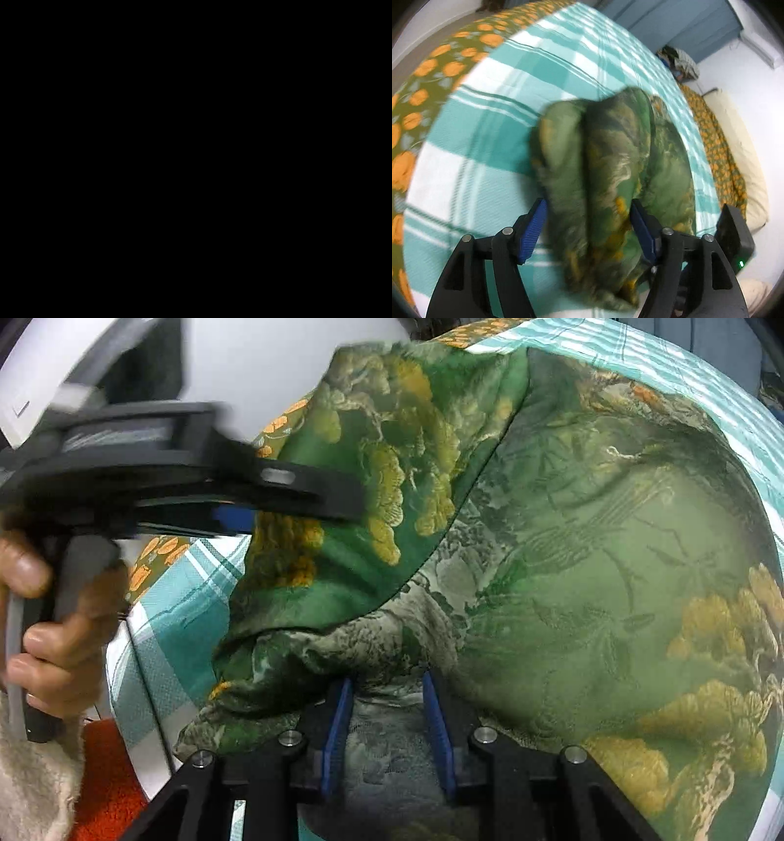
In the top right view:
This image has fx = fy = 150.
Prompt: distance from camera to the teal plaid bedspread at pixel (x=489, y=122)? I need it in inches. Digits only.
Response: 6.1

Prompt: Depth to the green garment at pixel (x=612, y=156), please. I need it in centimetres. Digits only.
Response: 14.2

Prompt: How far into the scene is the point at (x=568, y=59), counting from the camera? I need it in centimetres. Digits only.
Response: 29.0

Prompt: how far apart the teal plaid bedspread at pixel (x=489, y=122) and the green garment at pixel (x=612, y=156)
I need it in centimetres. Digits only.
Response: 15.1

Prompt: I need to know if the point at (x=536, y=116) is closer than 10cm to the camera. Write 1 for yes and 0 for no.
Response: 0

